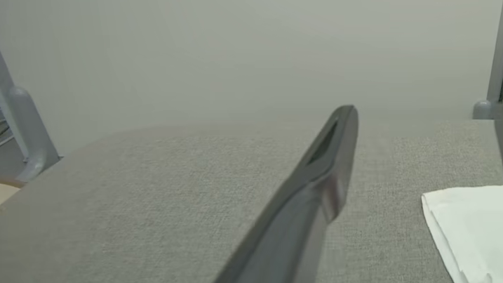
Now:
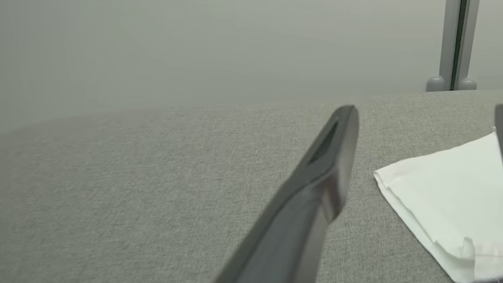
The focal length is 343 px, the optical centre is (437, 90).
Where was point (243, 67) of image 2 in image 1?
[305, 83]
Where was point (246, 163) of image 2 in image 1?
hidden
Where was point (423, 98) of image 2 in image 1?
[478, 127]
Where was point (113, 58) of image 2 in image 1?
[193, 68]
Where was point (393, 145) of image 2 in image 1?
[455, 173]
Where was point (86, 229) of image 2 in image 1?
[195, 230]
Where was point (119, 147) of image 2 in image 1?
[214, 156]
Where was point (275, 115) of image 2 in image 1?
hidden
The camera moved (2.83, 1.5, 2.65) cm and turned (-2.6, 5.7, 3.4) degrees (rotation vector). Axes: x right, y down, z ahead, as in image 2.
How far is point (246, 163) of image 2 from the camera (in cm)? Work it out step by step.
Same point in image 1: hidden, so can't triangulate
Depth: about 27.1 cm
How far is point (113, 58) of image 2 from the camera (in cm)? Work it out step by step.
Same point in image 1: (193, 68)
Lens distortion: too large to triangulate
Depth: about 58.5 cm
